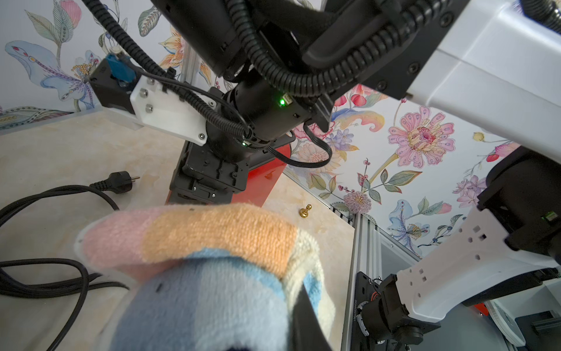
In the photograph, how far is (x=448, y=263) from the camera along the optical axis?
0.903 ft

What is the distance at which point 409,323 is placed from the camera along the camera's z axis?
0.33 metres

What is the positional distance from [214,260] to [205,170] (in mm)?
121

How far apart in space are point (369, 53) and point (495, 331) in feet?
3.12

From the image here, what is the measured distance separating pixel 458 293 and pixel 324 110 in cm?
32.5

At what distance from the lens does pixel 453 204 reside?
1.818ft

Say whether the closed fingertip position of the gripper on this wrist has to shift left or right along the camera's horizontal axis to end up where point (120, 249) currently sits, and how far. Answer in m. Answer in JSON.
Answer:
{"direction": "left", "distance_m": 0.063}

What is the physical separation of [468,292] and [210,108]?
390 mm

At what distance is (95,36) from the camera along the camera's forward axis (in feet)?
1.33

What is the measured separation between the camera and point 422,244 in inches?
25.48

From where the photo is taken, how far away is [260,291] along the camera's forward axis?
2.69 inches

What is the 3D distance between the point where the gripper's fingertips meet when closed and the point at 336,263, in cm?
45.7

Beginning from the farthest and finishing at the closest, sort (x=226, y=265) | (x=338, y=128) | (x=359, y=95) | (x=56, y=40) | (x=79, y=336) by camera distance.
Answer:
(x=338, y=128)
(x=359, y=95)
(x=56, y=40)
(x=79, y=336)
(x=226, y=265)

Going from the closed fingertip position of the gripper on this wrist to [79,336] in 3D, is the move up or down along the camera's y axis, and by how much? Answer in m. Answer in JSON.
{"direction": "down", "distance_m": 0.141}

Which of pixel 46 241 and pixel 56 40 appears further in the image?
pixel 56 40

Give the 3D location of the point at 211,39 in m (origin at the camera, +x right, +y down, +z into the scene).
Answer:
(-0.039, -0.073, 0.117)

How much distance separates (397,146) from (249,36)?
0.56m

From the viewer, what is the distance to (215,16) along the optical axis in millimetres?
111

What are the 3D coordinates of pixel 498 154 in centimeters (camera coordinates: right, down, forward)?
(52.2, -3.6, 46.5)

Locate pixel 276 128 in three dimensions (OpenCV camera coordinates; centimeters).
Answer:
(-0.1, -3.1, 15.5)

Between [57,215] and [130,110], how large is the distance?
288mm

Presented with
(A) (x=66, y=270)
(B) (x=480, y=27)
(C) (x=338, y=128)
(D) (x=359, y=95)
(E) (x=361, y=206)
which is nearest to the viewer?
(B) (x=480, y=27)

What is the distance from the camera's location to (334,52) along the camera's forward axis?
0.10m

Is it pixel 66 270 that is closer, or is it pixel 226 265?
pixel 226 265

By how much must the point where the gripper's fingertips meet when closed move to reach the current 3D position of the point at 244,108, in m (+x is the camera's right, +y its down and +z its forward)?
(-0.026, -0.096, 0.057)

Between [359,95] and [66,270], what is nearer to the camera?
[66,270]

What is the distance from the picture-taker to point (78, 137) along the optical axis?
1.311 feet
